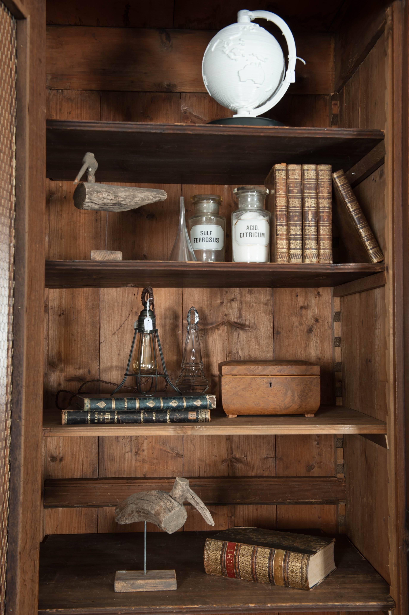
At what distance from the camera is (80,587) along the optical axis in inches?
44.2

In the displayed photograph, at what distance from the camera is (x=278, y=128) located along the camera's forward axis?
1.14 metres

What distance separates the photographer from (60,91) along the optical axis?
149cm

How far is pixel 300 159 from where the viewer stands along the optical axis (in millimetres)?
1309

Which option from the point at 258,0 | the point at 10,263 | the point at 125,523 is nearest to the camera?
the point at 10,263

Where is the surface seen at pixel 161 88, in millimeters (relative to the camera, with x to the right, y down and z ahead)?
(-136, -697, 1508)

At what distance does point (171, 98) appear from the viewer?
151 cm

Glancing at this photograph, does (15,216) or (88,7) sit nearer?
(15,216)

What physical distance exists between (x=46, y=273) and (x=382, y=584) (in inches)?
43.5

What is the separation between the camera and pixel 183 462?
1477 millimetres

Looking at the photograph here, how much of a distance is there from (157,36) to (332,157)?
27.7 inches

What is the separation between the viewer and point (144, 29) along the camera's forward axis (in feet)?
4.90

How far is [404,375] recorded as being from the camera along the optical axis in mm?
1091

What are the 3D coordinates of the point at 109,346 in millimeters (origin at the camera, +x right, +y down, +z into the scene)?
(-296, 122, 1475)

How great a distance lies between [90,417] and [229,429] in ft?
1.11

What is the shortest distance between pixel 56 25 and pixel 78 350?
3.33ft

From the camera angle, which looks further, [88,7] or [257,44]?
[88,7]

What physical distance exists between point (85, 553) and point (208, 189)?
1.13 meters

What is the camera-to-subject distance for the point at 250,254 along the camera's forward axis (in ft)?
3.92

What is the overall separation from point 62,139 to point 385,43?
0.81m

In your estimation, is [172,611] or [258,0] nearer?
[172,611]

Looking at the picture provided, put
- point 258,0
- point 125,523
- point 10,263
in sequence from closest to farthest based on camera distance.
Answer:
point 10,263 < point 125,523 < point 258,0

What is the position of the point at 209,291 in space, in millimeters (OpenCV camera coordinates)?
(17, -49, 1502)
